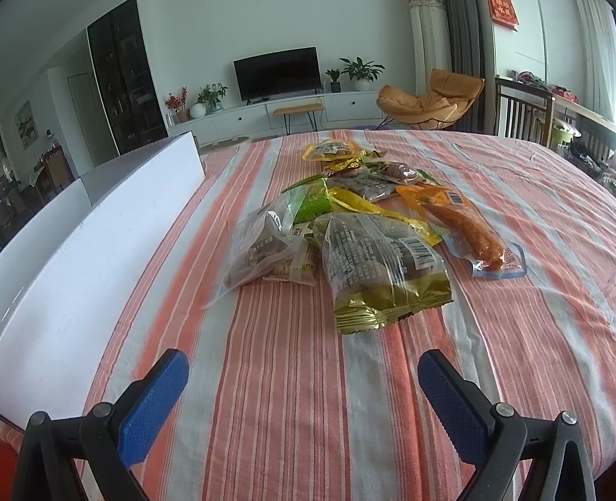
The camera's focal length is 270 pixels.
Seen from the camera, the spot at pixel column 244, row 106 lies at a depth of 264 centimeters.
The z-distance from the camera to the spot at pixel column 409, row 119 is 168 centimeters.
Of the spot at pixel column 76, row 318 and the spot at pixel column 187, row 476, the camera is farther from the spot at pixel column 76, row 318.
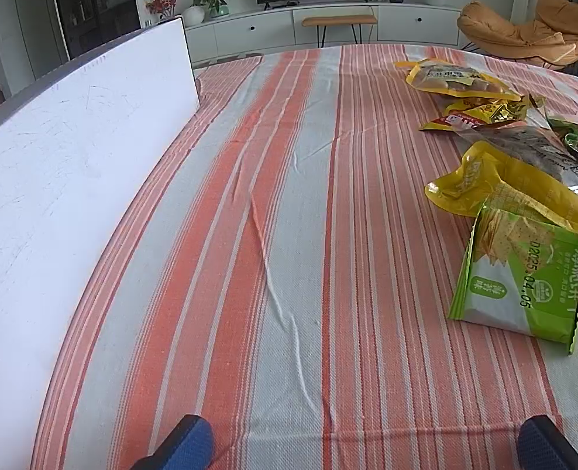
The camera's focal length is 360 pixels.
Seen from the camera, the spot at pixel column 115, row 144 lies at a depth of 21 centimeters.
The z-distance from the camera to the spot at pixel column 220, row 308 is 15 centimeters.
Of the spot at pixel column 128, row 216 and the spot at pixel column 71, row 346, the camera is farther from the spot at pixel column 128, row 216.
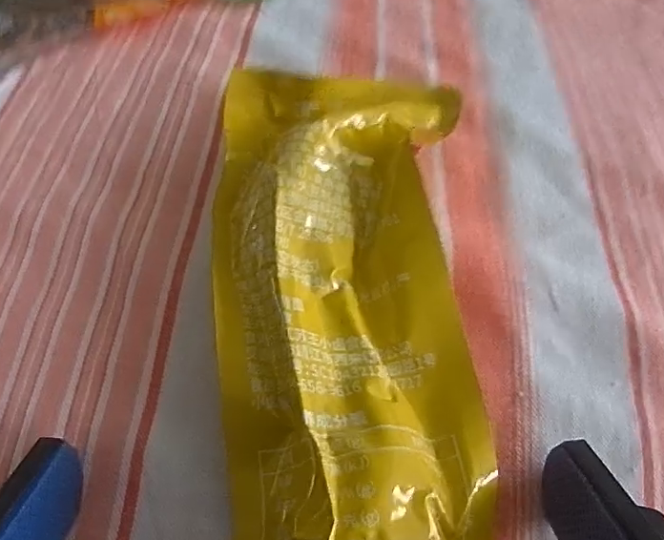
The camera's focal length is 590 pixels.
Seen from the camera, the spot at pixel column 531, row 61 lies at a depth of 18 centimeters.
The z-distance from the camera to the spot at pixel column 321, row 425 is 9 centimeters.
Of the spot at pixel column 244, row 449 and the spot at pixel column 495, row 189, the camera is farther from the spot at pixel column 495, row 189.
